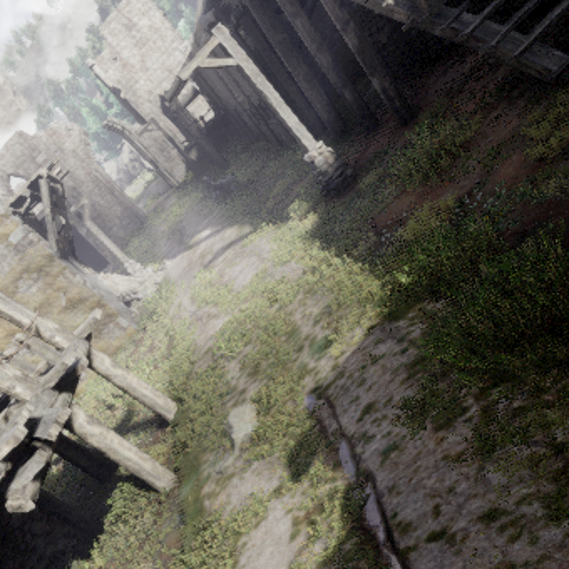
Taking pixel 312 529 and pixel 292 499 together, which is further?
pixel 292 499

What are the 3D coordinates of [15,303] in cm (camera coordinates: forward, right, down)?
(1011, -520, 39)

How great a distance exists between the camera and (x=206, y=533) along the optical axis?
6271mm

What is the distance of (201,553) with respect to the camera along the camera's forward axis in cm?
611

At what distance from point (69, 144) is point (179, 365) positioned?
110ft

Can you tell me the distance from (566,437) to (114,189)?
42141 mm

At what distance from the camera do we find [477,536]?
12.5 feet

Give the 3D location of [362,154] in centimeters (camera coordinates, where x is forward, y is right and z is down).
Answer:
(1609, 211, -344)

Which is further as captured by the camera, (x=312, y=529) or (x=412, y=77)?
(x=412, y=77)

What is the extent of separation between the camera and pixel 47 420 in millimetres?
6998

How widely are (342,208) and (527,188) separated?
6.14 metres

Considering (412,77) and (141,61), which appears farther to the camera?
(141,61)

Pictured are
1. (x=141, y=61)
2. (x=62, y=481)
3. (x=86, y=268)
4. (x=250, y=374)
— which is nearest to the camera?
(x=250, y=374)

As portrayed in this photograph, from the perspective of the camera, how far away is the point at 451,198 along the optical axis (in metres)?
8.94

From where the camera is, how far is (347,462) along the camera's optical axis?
5629 millimetres

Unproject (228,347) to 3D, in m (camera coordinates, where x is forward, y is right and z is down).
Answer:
(11.11, -1.19, 1.36)

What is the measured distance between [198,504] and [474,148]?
7.67 meters

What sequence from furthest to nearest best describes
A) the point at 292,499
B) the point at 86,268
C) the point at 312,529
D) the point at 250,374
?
the point at 86,268 > the point at 250,374 > the point at 292,499 > the point at 312,529

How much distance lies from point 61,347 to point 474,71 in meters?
10.8

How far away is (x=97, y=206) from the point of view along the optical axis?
42.2 meters

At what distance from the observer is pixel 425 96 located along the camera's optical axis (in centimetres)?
1516

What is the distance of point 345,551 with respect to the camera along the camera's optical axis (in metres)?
4.59

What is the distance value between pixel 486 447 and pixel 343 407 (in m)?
2.37
